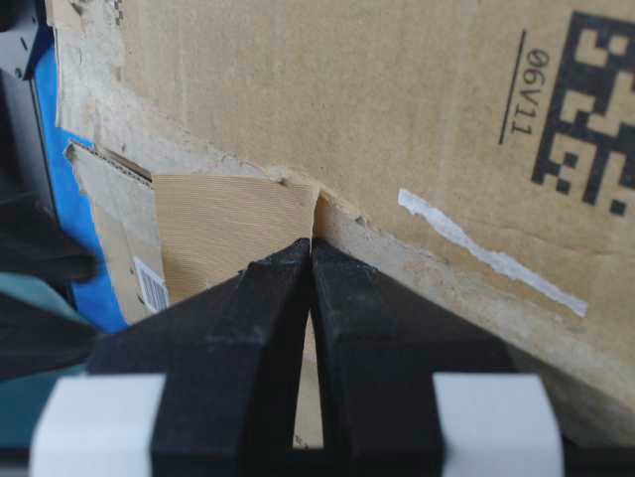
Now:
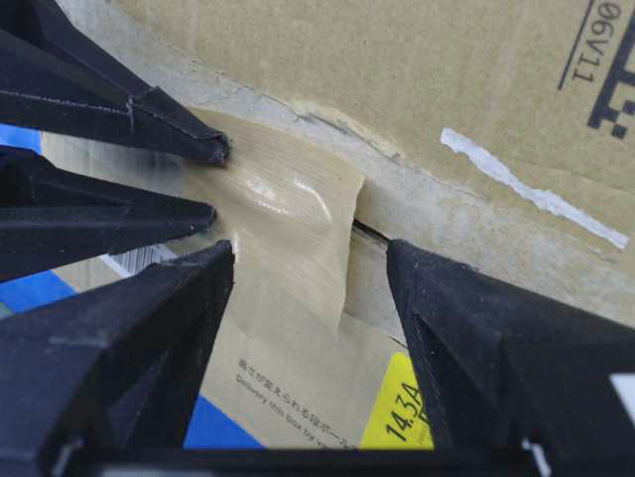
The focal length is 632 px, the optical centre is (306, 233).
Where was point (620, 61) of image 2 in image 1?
[555, 110]
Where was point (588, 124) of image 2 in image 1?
[533, 180]
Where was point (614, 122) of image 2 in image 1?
[557, 177]
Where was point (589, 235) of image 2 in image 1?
[549, 301]
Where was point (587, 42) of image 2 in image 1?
[521, 92]
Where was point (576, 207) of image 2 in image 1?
[533, 270]
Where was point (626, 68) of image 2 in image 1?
[561, 117]
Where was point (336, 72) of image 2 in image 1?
[302, 136]
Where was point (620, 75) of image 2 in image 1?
[556, 125]
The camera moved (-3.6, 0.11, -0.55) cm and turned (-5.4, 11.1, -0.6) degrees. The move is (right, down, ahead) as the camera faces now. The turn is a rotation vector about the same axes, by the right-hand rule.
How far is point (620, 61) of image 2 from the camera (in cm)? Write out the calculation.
Same point in image 1: (555, 110)
Lens distortion: small
Without the rotation = (555, 110) rotated by (5.4, -11.1, 0.6) degrees = (427, 57)
Disparity in x = 427 − 620 = -193 px
Pixels from centre = 427 − 306 = 121 px
Depth = (focal length × move right − pixels from centre × move ahead) ÷ disparity = (632 × (-3.6) − 121 × (-0.55)) ÷ (-193) = (-2275.2 − (-66.55)) ÷ (-193) = -2208.65 ÷ (-193) = 11.4 cm
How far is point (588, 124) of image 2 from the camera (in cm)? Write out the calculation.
Same point in image 1: (533, 180)
Lens distortion: small
Without the rotation = (533, 180) rotated by (5.4, -11.1, 0.6) degrees = (405, 125)
Disparity in x = 405 − 588 = -183 px
Pixels from centre = 405 − 306 = 99 px
Depth = (focal length × move right − pixels from centre × move ahead) ÷ disparity = (632 × (-3.6) − 99 × (-0.55)) ÷ (-183) = (-2275.2 − (-54.45)) ÷ (-183) = -2220.75 ÷ (-183) = 12.1 cm
